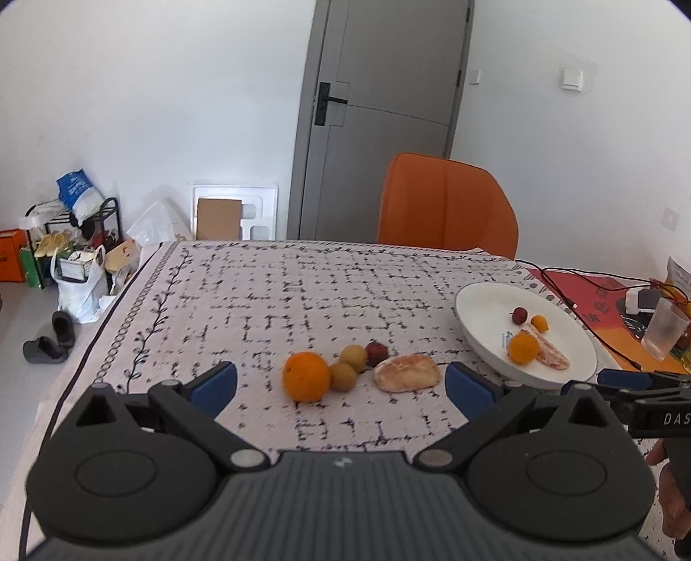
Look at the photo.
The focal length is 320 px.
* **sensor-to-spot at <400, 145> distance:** 1648mm
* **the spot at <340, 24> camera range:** 1235mm
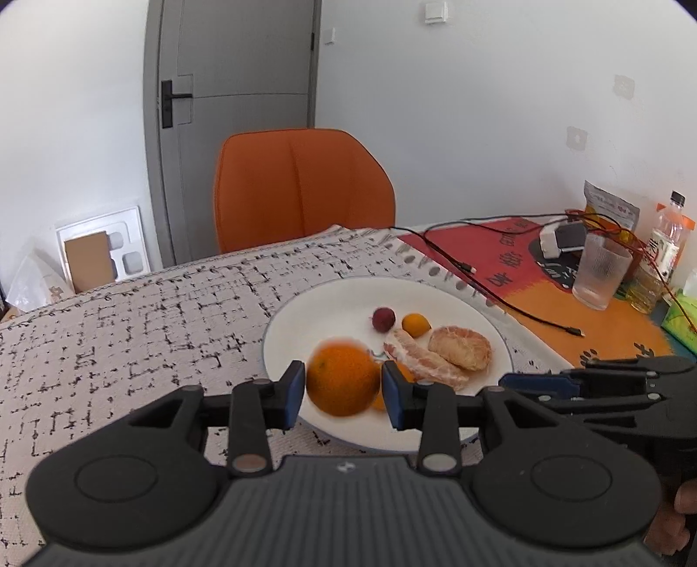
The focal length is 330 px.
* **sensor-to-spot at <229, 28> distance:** 1096mm
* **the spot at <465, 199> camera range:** 971mm
